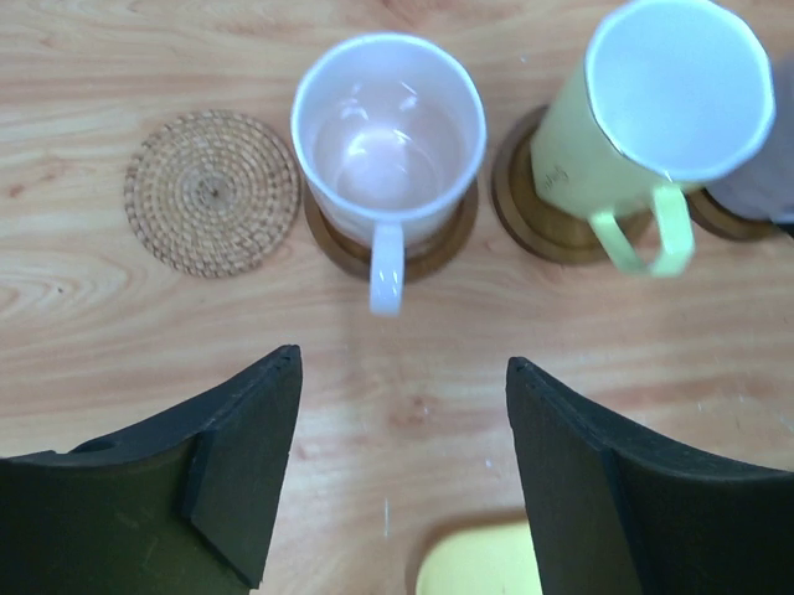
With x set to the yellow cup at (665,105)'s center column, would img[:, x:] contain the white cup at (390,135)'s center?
no
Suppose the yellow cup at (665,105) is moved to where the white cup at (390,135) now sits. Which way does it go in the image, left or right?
left
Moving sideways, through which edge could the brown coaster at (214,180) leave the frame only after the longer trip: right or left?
right
